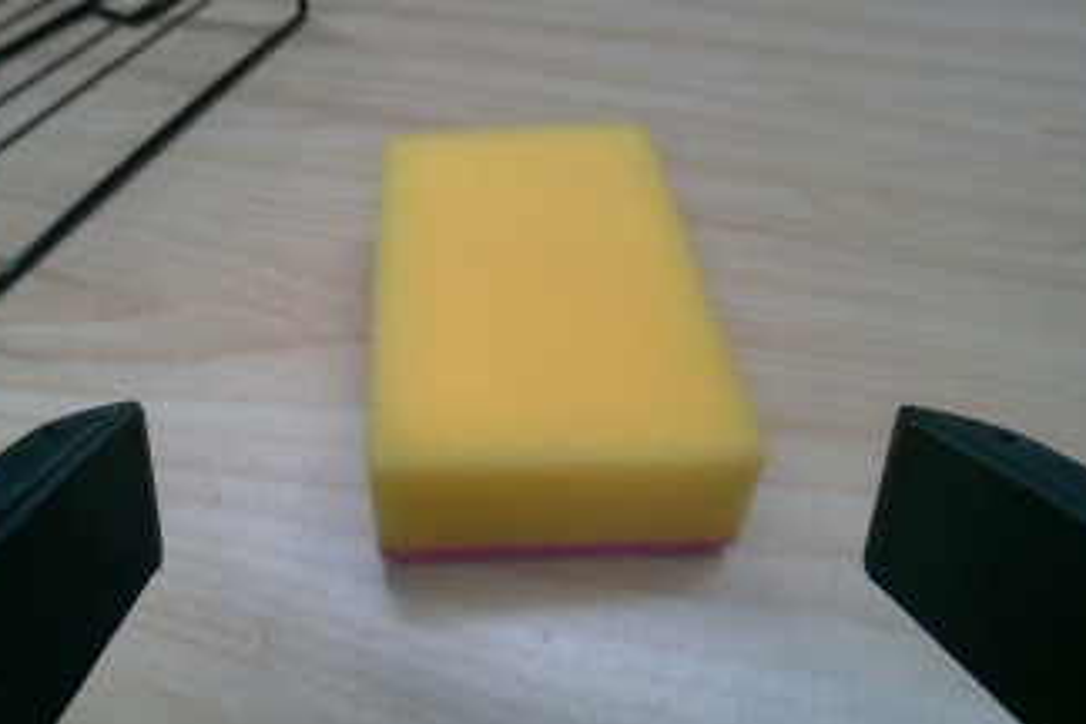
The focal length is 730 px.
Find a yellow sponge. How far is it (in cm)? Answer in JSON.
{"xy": [571, 444], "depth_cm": 12.4}
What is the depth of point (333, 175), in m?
0.233
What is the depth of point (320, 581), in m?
0.143
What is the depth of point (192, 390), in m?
0.176
